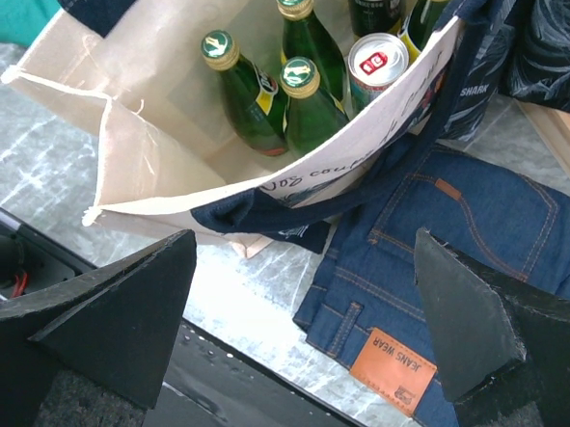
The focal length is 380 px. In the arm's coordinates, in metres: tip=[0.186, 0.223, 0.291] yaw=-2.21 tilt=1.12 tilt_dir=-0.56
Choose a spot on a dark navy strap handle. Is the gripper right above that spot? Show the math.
Dark navy strap handle: at (247, 212)
Spot straight below the gripper: (352, 269)
Offset right in the image ≈ -0.042 m
Offset up in the image ≈ 0.023 m
Image right, in the arm's axes = (cos(yaw), sin(yaw)) = (cos(-2.21), sin(-2.21)) = (-0.597, -0.803)
Image up, in the arm's axes = (-sin(yaw), cos(yaw)) = (0.803, -0.597)
Move = offset right * image right + offset up * image up = -0.042 * (-0.597, -0.803) + 0.023 * (0.803, -0.597) = (0.044, 0.020) m
Target = tip + move = (0.186, 0.223) + (0.044, 0.020) = (0.230, 0.243) m
Length of the move = sqrt(0.044^2 + 0.020^2) = 0.048 m
Lined up (within 0.02 m)? 0.048 >= 0.02, so no
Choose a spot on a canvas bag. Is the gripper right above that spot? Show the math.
Canvas bag: at (127, 77)
Spot straight below the gripper: (352, 269)
Offset right in the image ≈ -0.152 m
Offset up in the image ≈ 0.134 m
Image right, in the arm's axes = (cos(yaw), sin(yaw)) = (cos(-2.21), sin(-2.21)) = (-0.597, -0.803)
Image up, in the arm's axes = (-sin(yaw), cos(yaw)) = (0.803, -0.597)
Move = offset right * image right + offset up * image up = -0.152 * (-0.597, -0.803) + 0.134 * (0.803, -0.597) = (0.198, 0.042) m
Target = tip + move = (0.186, 0.223) + (0.198, 0.042) = (0.384, 0.265) m
Length of the move = sqrt(0.198^2 + 0.042^2) = 0.202 m
Lined up (within 0.02 m)? 0.202 >= 0.02, so no
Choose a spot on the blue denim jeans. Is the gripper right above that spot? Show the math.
Blue denim jeans: at (519, 226)
Spot straight below the gripper: (352, 269)
Offset right in the image ≈ 0.168 m
Offset up in the image ≈ 0.042 m
Image right, in the arm's axes = (cos(yaw), sin(yaw)) = (cos(-2.21), sin(-2.21)) = (-0.597, -0.803)
Image up, in the arm's axes = (-sin(yaw), cos(yaw)) = (0.803, -0.597)
Move = offset right * image right + offset up * image up = 0.168 * (-0.597, -0.803) + 0.042 * (0.803, -0.597) = (-0.067, -0.160) m
Target = tip + move = (0.186, 0.223) + (-0.067, -0.160) = (0.119, 0.063) m
Length of the move = sqrt((-0.067)^2 + (-0.160)^2) = 0.173 m
Lined up (within 0.02 m)? 0.173 >= 0.02, so no
